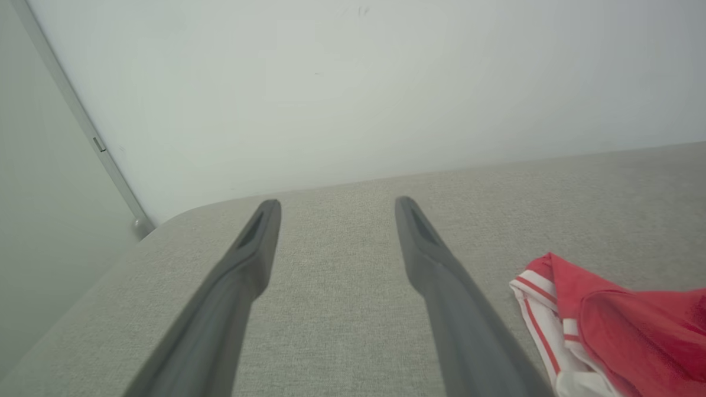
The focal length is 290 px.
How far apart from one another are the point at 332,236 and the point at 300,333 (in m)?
0.126

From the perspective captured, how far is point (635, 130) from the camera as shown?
56.6 cm

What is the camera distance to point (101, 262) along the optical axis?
2.182 ft

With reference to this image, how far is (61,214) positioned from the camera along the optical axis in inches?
22.88

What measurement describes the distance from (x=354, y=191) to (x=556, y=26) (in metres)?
0.469

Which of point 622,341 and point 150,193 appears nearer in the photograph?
point 622,341

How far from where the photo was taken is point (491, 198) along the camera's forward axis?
0.352 m

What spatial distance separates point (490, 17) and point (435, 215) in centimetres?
40.2

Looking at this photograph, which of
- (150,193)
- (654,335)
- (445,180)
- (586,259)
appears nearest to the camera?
(654,335)

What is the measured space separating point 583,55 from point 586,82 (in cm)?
5.2

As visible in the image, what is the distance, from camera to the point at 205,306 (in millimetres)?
70

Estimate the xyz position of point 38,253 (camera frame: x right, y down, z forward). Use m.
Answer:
(-0.614, 0.108, 0.530)

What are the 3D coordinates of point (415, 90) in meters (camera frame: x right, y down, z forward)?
(0.124, -0.216, 0.563)

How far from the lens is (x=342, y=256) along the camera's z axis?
31.0cm

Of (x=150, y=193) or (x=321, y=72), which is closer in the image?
(x=321, y=72)

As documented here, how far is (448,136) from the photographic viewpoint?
606 mm

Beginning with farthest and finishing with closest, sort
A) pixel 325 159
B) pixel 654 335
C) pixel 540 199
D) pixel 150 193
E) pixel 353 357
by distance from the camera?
pixel 150 193 → pixel 325 159 → pixel 540 199 → pixel 353 357 → pixel 654 335

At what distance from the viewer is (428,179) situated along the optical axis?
433mm

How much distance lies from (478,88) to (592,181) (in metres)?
0.287

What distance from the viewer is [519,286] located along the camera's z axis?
0.214 meters

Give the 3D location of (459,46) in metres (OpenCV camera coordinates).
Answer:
(0.198, -0.282, 0.517)

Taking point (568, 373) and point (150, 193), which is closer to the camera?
point (568, 373)

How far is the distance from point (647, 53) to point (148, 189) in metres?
1.152
